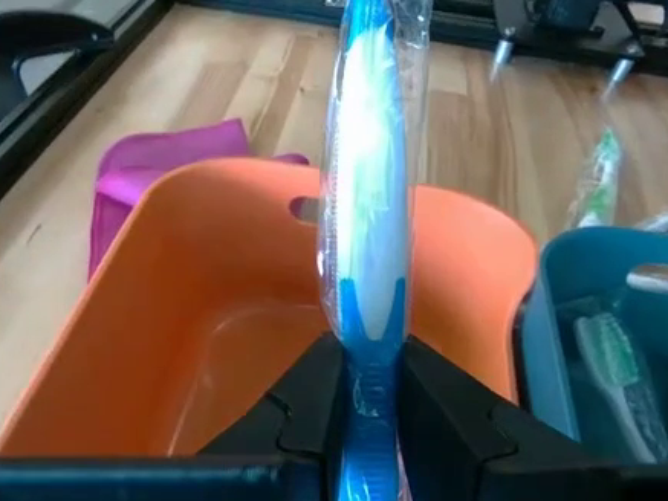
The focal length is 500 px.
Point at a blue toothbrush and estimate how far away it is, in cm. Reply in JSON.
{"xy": [369, 199], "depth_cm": 9.3}
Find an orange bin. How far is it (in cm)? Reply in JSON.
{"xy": [182, 330], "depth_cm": 21.1}
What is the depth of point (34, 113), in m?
0.30
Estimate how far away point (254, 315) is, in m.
0.24
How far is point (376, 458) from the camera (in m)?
0.10
